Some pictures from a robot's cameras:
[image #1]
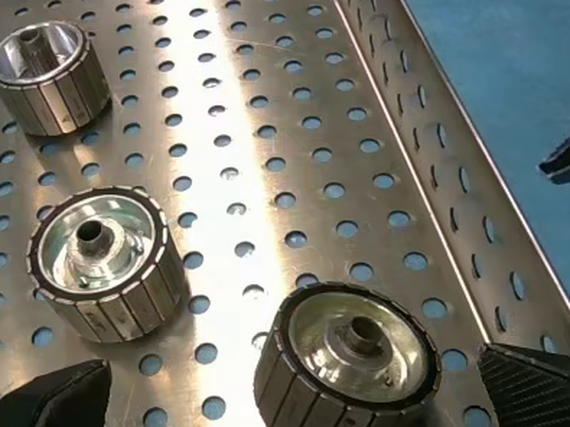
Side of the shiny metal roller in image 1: left.
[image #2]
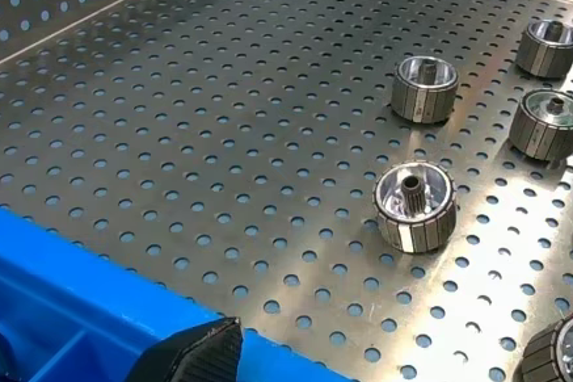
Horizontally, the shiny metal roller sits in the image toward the right.
